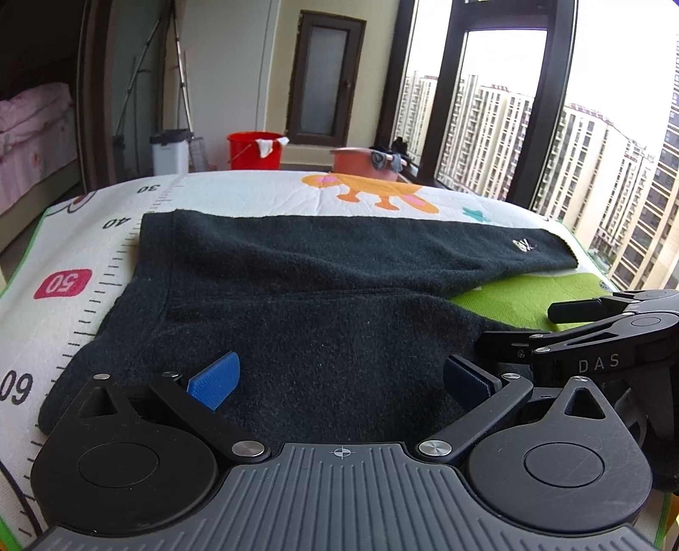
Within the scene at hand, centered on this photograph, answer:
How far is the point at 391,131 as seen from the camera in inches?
80.07

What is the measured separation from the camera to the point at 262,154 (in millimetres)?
1580

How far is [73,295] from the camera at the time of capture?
0.560 ft

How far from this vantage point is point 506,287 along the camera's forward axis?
280mm

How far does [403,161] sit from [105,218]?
1513 millimetres

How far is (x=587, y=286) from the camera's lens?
30.8cm

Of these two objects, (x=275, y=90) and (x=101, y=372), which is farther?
(x=275, y=90)

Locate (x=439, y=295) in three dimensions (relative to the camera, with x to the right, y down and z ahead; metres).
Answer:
(0.072, 0.012, 0.225)

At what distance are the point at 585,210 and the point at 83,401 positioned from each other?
45.95 inches

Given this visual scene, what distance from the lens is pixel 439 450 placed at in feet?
0.201

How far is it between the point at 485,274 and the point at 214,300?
0.214 meters

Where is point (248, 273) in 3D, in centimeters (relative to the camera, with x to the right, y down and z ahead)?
(-6.0, -0.4, 20.2)

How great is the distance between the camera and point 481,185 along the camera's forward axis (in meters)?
1.264

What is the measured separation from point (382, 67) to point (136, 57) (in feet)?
5.387

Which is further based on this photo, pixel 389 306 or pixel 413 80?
pixel 413 80

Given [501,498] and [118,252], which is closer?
[501,498]

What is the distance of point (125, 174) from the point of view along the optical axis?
4.985ft

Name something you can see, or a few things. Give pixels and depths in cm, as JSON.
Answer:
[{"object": "dark fleece trousers", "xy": [297, 297], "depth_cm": 19.3}]
